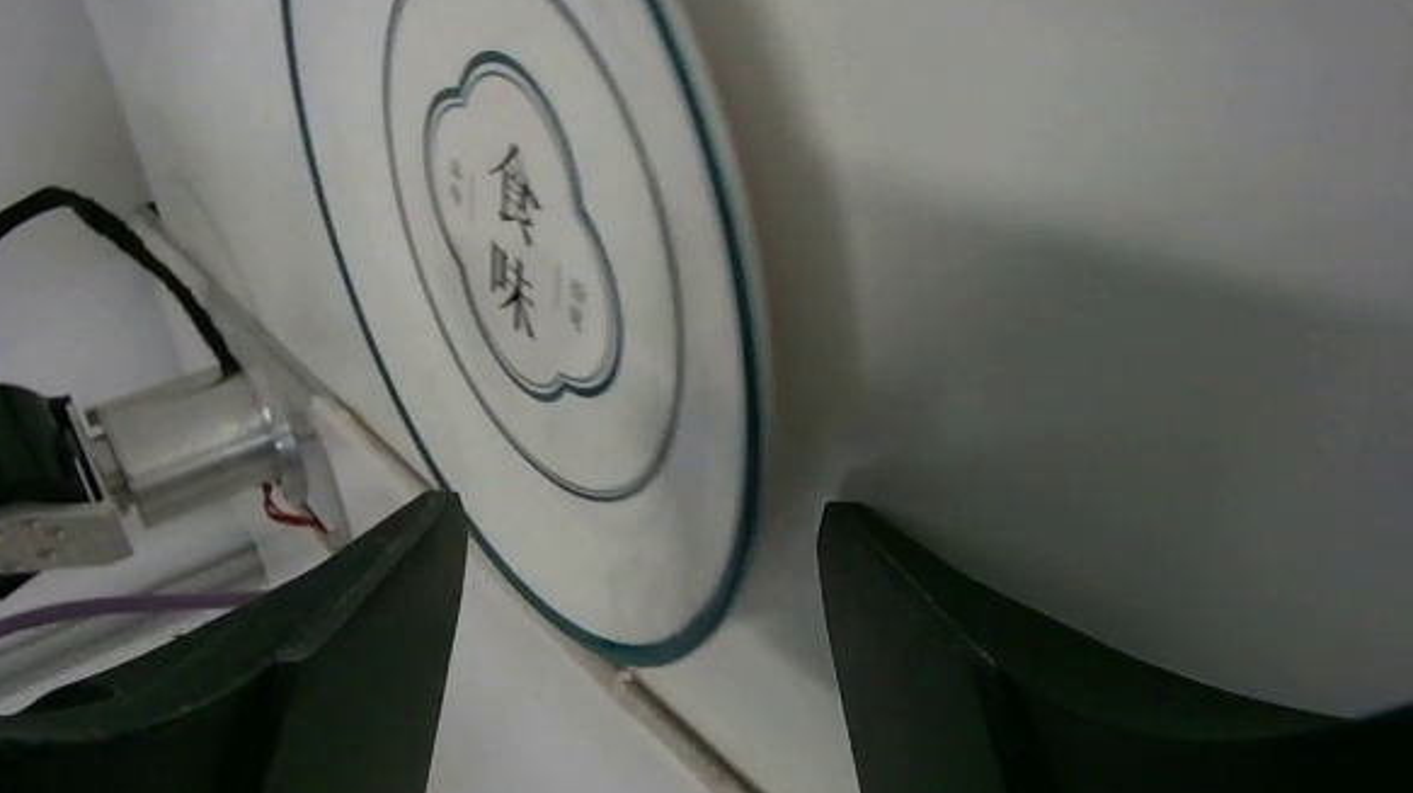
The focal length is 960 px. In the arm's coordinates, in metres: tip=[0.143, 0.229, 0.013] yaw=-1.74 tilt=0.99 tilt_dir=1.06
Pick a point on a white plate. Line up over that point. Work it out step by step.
White plate: at (522, 163)
Where the gripper would land: (744, 476)
Gap right in the image ~ -0.071 m
Gap up in the image ~ 0.034 m
Image right, in the arm's axes = (cos(yaw), sin(yaw)) = (cos(-1.74), sin(-1.74)) = (-0.168, -0.986)
Image up, in the arm's axes = (-sin(yaw), cos(yaw)) = (0.986, -0.168)
Move = gap right * image right + gap up * image up = -0.071 * (-0.168, -0.986) + 0.034 * (0.986, -0.168) = (0.045, 0.064) m
New position = tip + move = (0.143, 0.229) + (0.045, 0.064) = (0.188, 0.293) m
Distance to move = sqrt(0.045**2 + 0.064**2) = 0.078 m
Already lined up (within 0.02 m)? 0.078 >= 0.02, so no
